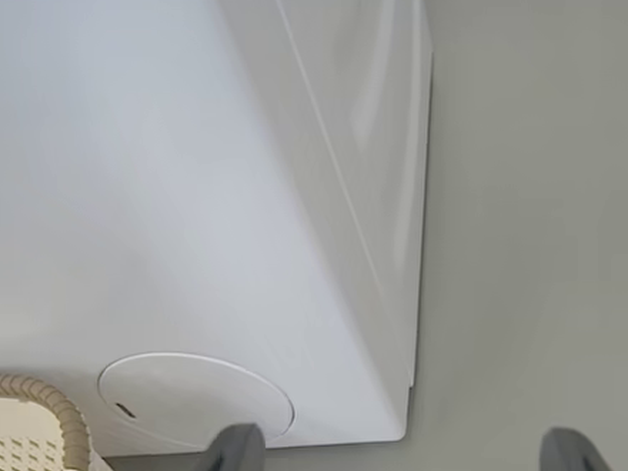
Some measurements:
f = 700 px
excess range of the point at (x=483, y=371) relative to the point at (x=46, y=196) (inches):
5.8
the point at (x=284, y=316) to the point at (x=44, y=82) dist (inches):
5.2
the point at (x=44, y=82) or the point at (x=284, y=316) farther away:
point at (x=284, y=316)
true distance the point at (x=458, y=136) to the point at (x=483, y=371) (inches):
8.8
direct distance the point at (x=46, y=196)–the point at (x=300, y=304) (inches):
4.2
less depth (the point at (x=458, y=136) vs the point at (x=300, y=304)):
point at (x=300, y=304)
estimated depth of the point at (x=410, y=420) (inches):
16.2
